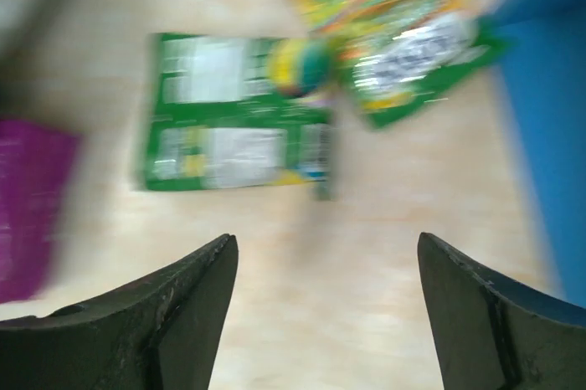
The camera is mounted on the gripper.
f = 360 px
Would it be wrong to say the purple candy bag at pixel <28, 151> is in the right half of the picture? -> Yes
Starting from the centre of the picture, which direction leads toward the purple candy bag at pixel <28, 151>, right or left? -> Left
